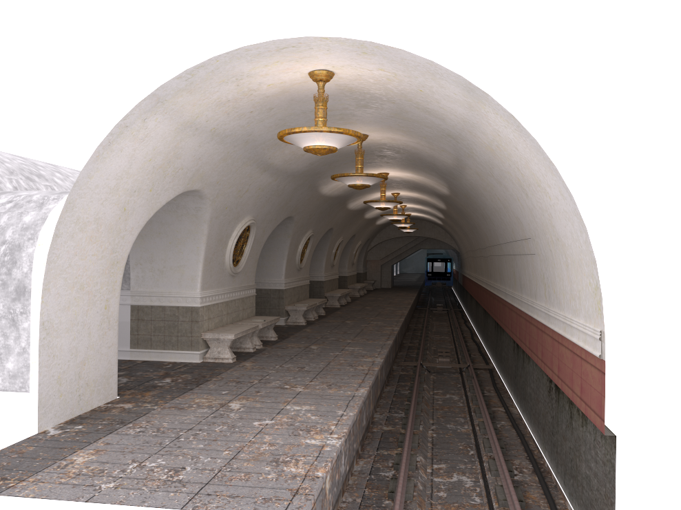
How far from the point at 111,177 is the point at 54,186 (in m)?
6.10

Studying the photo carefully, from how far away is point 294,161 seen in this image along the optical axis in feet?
37.5

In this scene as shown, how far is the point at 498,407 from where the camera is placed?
468 inches

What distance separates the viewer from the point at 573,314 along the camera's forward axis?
6727mm

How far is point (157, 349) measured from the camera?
10772 mm

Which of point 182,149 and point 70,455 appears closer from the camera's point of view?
point 70,455

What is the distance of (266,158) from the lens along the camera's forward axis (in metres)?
10.3

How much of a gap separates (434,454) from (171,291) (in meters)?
5.22

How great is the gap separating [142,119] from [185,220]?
389cm

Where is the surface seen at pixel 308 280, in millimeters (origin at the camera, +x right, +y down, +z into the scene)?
(-1041, 819, 19643)

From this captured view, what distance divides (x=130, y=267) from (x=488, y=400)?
7.47m

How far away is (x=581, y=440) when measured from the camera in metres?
6.77

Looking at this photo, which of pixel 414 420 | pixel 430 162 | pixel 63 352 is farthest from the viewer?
pixel 430 162

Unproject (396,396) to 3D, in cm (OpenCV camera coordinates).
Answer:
(117, 295, 1267)

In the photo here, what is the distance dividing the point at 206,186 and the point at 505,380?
28.1 ft

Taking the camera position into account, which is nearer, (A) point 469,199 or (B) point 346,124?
(B) point 346,124

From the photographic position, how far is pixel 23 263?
8.25 metres

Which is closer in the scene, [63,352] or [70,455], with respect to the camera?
[70,455]

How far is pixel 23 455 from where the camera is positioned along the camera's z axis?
18.5 feet

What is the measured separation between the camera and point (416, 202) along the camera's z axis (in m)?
23.2

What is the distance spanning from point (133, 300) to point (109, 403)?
3.44 meters

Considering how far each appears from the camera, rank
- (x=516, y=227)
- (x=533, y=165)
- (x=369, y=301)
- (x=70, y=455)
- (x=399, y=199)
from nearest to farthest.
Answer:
(x=70, y=455)
(x=533, y=165)
(x=516, y=227)
(x=399, y=199)
(x=369, y=301)

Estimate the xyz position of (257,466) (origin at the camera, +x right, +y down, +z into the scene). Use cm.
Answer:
(-74, 188, 544)
